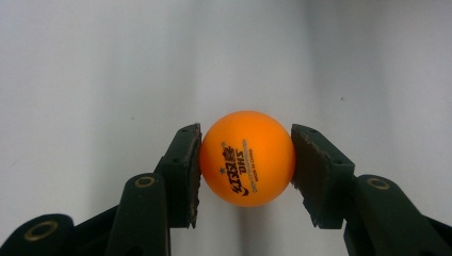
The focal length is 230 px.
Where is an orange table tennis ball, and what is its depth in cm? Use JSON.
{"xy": [246, 154], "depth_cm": 7.3}
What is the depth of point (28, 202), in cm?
15.8
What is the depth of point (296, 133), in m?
0.088
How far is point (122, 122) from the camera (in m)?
0.162
